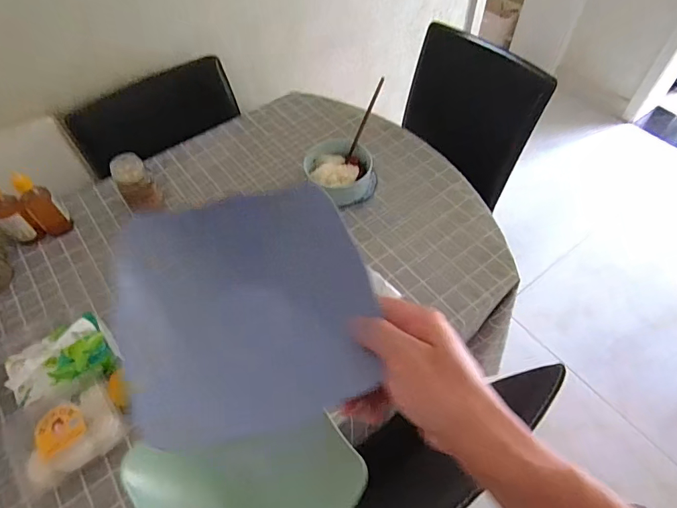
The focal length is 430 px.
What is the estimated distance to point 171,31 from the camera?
46.44 inches

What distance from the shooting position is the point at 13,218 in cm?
90.5

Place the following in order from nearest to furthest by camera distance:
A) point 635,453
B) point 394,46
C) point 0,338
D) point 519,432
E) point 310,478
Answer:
point 519,432 → point 310,478 → point 0,338 → point 635,453 → point 394,46

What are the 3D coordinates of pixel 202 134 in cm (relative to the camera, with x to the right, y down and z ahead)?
(-37.5, -33.1, 118.7)

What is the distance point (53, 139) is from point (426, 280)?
0.918m

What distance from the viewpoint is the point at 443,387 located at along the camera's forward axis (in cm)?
25.2

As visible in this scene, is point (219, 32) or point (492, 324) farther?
point (219, 32)

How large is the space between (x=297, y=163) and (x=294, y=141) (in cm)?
8.1

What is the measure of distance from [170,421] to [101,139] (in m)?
0.923

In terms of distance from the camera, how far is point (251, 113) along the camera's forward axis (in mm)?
1233

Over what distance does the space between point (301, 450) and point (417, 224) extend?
24.36 inches

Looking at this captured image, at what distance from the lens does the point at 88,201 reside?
1.062 meters

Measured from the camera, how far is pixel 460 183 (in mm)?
1033

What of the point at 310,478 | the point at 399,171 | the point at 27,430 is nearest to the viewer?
the point at 310,478

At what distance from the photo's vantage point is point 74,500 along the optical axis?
2.211 ft

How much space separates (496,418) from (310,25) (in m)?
1.558

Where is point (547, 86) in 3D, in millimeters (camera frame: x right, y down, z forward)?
(512, -412, 1053)

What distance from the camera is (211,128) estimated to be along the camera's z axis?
120.0 centimetres

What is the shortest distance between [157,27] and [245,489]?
1194 mm

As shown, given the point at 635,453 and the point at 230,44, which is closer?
the point at 230,44

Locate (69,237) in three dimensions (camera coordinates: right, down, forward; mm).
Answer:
(-607, -37, 968)

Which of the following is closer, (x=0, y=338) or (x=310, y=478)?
(x=310, y=478)

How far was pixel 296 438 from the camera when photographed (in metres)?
0.452
